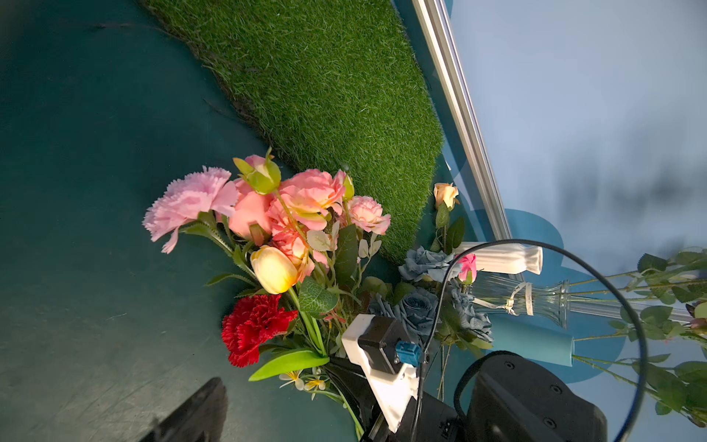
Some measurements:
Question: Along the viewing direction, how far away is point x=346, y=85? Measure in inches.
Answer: About 12.5 inches.

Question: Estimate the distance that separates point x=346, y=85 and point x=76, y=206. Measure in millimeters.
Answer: About 287 millimeters.

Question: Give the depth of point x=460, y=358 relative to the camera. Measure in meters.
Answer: Looks like 0.631 meters.

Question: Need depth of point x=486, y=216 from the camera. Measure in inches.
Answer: Roughly 23.4 inches from the viewpoint.

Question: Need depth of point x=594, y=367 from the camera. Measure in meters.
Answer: Estimated at 0.662 meters.

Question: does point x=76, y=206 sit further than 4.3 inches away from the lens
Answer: Yes

